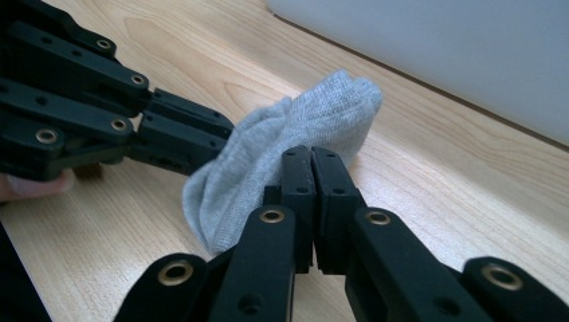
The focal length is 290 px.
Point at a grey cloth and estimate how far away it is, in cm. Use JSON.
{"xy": [325, 118], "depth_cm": 9.2}
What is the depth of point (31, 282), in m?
0.132
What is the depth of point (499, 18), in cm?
11.9
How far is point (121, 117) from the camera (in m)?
0.112
